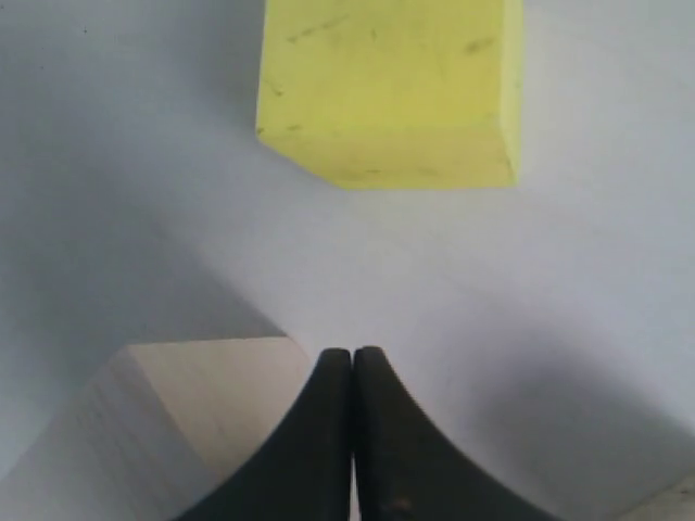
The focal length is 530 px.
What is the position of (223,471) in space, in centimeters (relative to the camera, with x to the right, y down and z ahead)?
(-2.6, 4.9, 11.3)

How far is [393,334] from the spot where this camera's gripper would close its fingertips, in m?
0.058

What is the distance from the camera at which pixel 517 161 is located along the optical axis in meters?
0.159

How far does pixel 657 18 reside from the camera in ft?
0.528

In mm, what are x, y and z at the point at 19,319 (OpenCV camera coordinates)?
(-144, 35, 239)

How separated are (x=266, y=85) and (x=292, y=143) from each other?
1.6cm

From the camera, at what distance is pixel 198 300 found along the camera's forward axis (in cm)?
20.6

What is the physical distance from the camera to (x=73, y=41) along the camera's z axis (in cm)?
24.9

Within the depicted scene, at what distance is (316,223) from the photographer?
19.2 centimetres

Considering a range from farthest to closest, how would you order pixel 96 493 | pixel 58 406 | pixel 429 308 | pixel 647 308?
1. pixel 58 406
2. pixel 429 308
3. pixel 647 308
4. pixel 96 493

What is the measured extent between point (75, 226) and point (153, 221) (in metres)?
0.042

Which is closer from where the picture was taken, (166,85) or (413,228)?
(413,228)

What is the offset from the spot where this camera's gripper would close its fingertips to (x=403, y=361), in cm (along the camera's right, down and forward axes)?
(1.7, 0.6, 5.4)

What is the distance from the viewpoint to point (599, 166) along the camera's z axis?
0.161 m

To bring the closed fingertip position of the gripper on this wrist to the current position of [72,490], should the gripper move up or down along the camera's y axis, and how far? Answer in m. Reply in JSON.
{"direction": "down", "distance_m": 0.023}

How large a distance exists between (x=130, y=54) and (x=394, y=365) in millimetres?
174

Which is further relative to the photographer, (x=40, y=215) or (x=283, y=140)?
(x=40, y=215)

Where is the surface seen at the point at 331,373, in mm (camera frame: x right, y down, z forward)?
(-3, 26, 102)

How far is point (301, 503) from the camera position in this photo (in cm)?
6.4

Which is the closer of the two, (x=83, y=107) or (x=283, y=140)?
(x=283, y=140)

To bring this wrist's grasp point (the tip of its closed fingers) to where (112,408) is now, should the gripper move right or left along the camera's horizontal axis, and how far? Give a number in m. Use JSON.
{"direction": "left", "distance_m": 0.054}

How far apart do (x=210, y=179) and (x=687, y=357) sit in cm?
16.9

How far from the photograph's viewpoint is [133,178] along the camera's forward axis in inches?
8.87

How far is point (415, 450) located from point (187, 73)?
19.1 cm

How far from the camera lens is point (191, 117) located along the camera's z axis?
0.218 metres

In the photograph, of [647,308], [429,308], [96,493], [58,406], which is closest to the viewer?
[96,493]

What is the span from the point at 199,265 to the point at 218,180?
3.4cm
